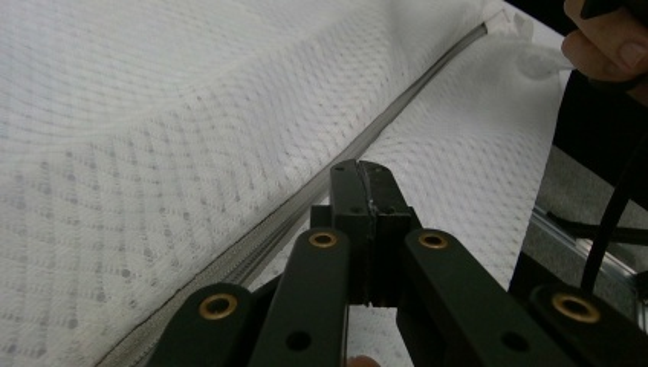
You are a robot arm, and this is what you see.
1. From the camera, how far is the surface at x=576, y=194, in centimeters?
approx. 135.8 cm
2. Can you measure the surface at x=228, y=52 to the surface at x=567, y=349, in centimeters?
approx. 17.8 cm
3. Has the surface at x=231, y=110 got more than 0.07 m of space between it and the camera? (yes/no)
yes
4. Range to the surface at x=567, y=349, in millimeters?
approx. 49 mm
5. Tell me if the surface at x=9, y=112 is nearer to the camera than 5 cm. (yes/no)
no
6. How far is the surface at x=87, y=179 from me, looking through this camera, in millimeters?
approx. 115 mm
